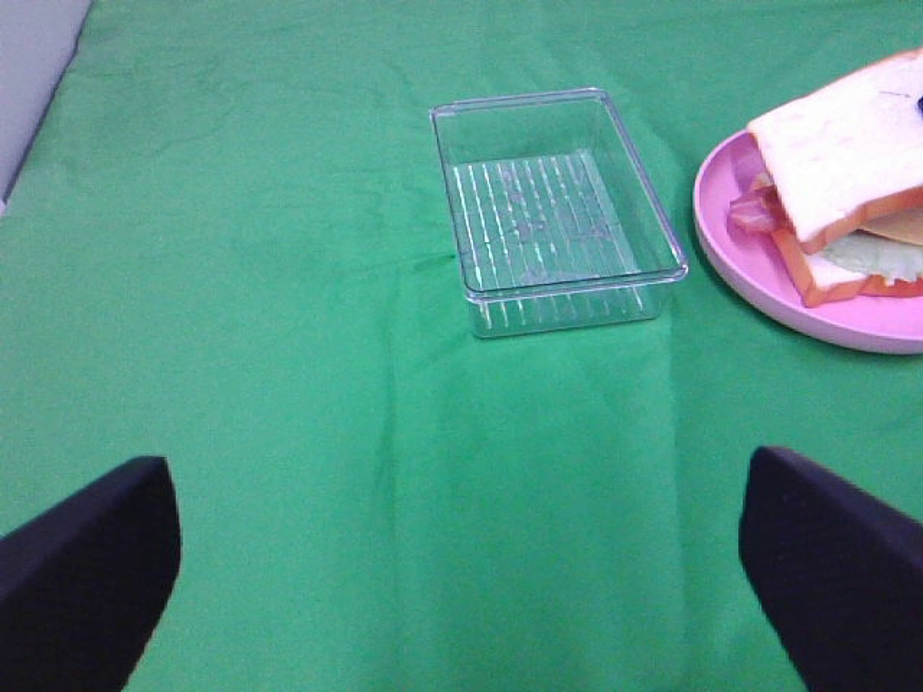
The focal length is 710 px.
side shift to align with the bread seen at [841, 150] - 25 centimeters right
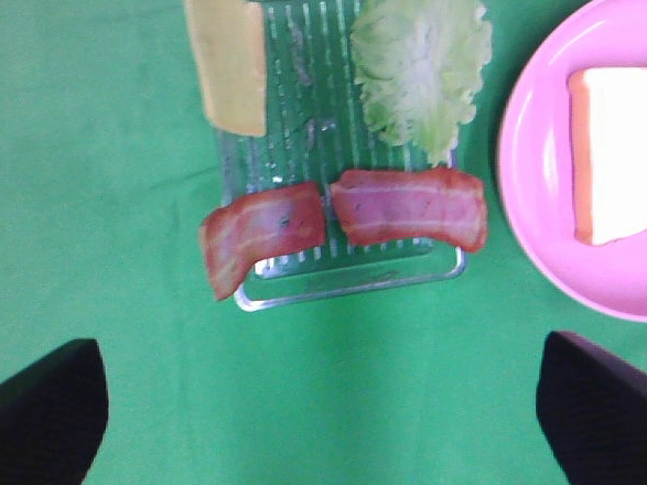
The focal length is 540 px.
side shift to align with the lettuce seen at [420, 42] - 6 centimeters right
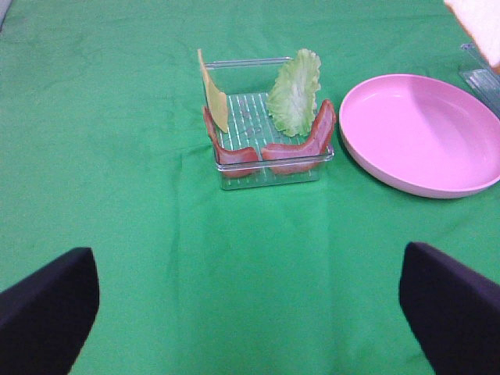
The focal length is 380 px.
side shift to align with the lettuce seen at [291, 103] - 6 centimeters right
